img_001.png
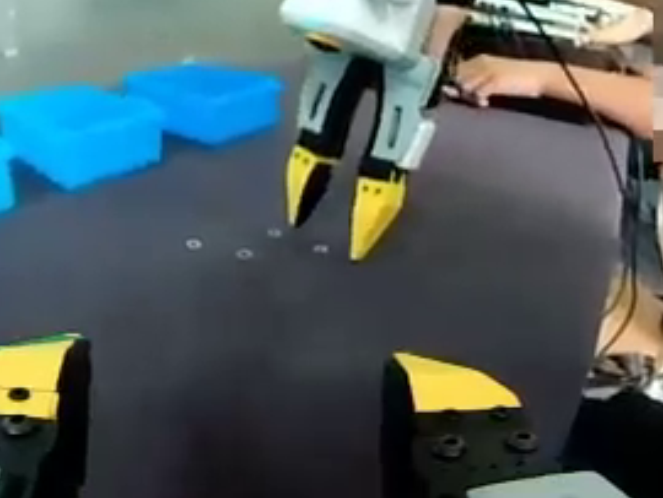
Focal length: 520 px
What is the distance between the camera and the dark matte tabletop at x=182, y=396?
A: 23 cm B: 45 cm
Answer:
A
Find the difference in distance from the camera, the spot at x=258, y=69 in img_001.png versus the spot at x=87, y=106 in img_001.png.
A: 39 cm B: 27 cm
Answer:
A
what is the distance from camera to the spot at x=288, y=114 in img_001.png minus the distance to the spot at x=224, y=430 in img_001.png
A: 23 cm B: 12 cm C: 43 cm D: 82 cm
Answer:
C
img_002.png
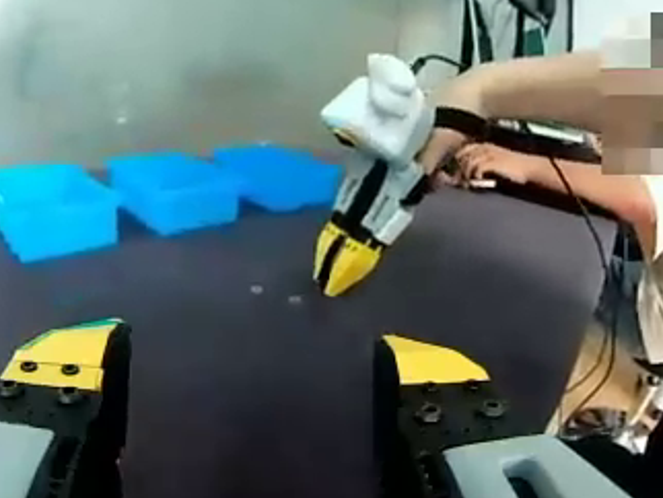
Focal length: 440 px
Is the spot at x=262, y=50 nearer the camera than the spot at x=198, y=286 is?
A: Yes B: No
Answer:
B
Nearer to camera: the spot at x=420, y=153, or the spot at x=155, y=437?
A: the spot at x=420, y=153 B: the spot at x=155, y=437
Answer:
B
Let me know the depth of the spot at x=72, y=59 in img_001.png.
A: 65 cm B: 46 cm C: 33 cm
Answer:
A
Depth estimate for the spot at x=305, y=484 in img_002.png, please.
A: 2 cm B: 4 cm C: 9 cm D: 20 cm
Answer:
D
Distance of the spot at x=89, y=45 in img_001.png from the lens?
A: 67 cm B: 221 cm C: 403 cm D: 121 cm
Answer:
A
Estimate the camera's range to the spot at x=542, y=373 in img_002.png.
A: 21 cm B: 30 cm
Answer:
B
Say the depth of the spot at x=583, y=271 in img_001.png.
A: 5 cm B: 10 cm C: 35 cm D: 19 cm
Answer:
C
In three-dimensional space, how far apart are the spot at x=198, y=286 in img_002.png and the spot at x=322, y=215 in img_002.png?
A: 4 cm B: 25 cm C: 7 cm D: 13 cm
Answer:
B
